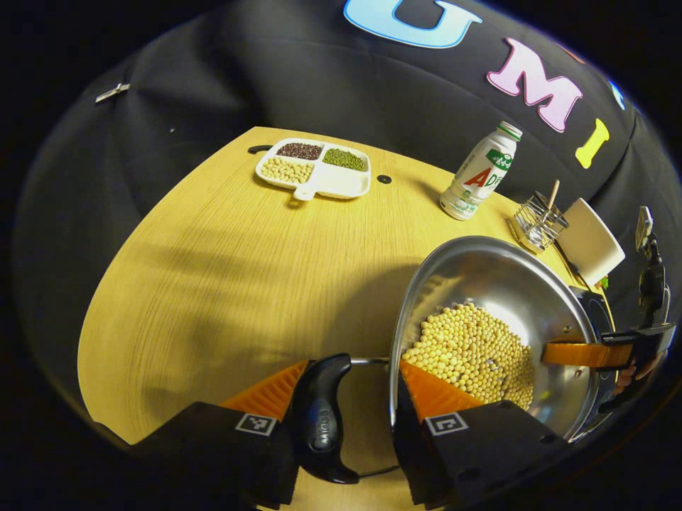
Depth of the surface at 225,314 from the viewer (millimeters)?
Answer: approximately 156 millimeters
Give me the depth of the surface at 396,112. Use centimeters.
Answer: approximately 41.0 centimeters
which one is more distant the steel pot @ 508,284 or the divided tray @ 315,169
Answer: the divided tray
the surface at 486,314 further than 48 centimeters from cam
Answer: no
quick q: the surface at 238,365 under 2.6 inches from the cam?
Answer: no
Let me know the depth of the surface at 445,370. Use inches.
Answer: approximately 6.1 inches
